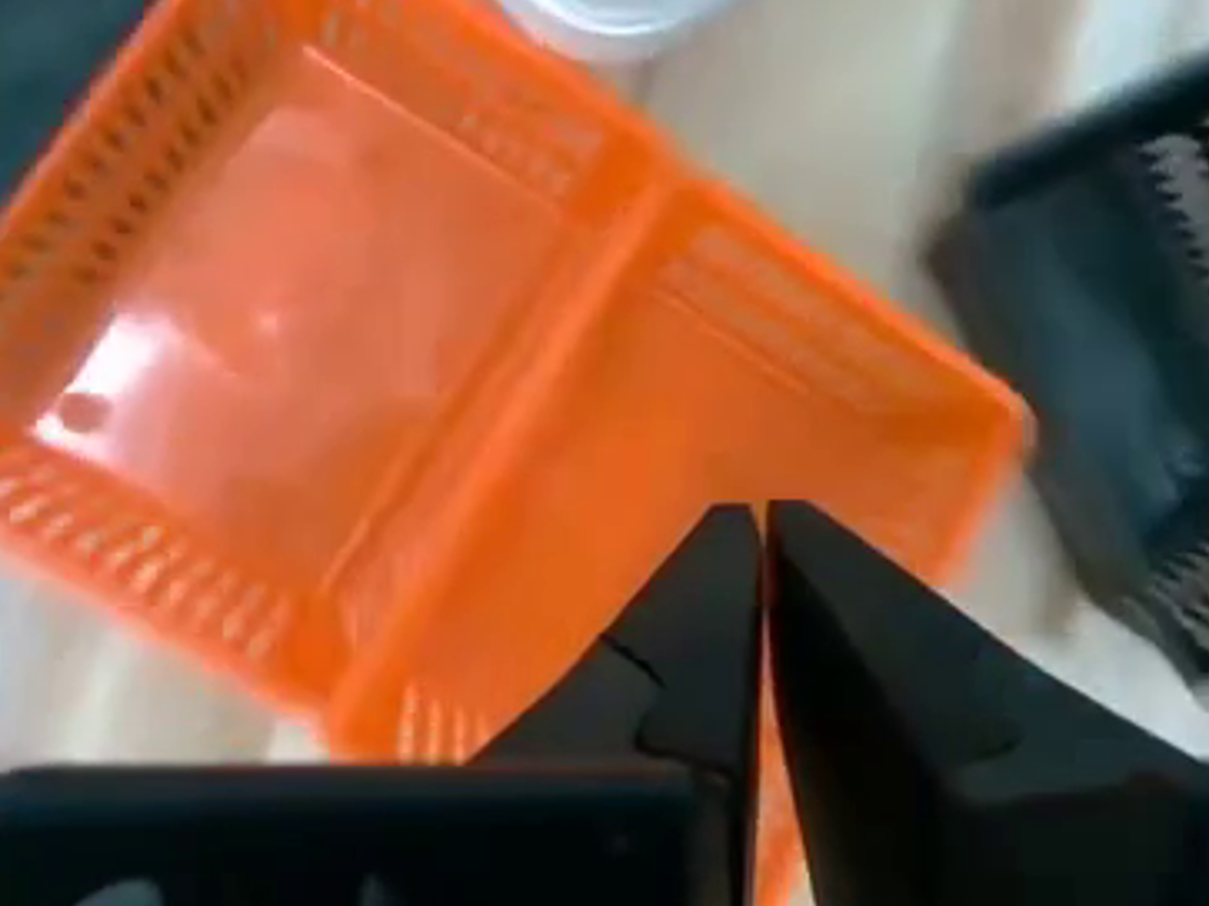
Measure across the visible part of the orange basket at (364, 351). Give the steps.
Actual size ≈ 15.1 cm
Opposite edges: (259, 692), (657, 133)
Size in the image = √((657 - 259)² + (692 - 133)²) = 686 px
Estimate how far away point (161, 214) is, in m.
0.27
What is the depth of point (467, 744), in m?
0.28
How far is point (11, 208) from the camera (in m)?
0.22
